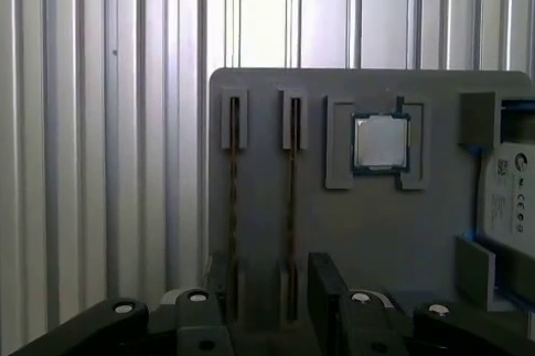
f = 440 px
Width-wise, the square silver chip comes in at 3 cm.
